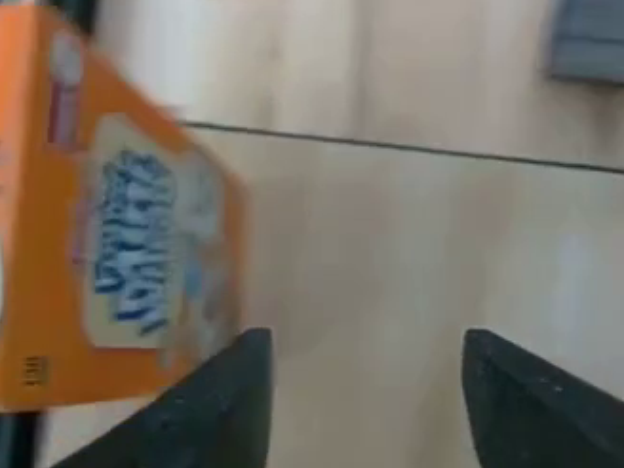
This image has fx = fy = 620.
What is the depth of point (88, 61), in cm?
12.1
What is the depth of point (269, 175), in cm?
22.2
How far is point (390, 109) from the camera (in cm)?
26.6
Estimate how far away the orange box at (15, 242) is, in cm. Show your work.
Actual size: about 6.9 cm
Edge pixels: (11, 410), (22, 5)
Size in pixels = sqrt((22 - 11)^2 + (410 - 5)^2) = 405 px
Depth = focal length * actual size / size in pixels = 620 * 6.9 / 405 = 10.6 cm
